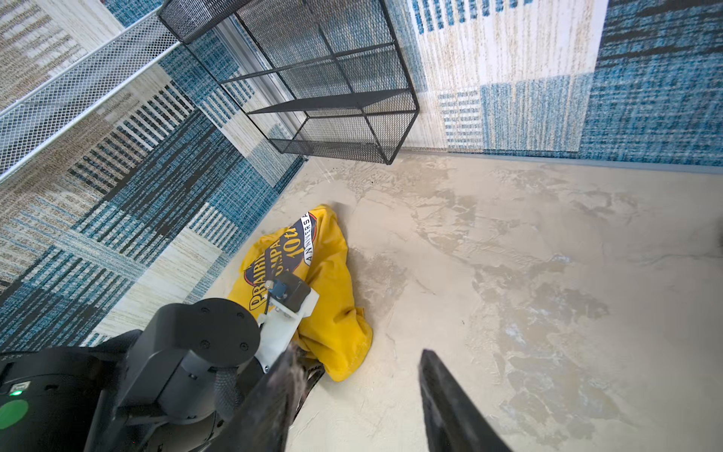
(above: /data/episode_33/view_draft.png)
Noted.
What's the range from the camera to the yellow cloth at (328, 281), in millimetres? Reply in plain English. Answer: Close to 364 millimetres.
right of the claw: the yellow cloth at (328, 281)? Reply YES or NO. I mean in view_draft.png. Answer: NO.
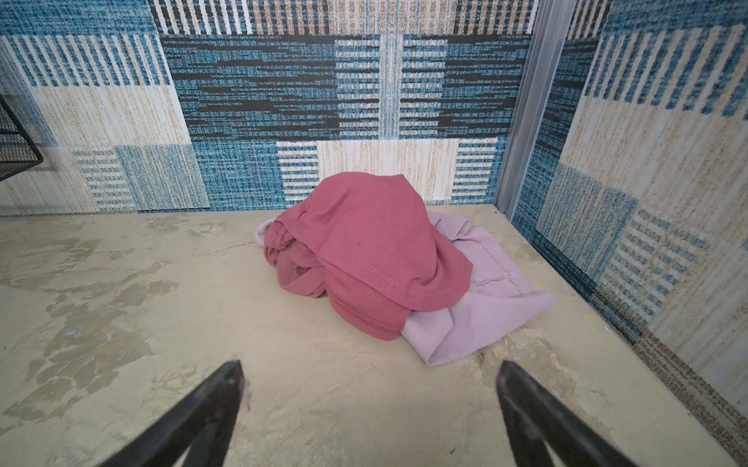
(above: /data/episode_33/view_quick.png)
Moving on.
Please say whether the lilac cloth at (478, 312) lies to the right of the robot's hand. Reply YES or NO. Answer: YES.
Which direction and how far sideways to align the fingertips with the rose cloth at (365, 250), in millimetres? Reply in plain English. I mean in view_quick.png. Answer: Estimate: 2 millimetres to the left.
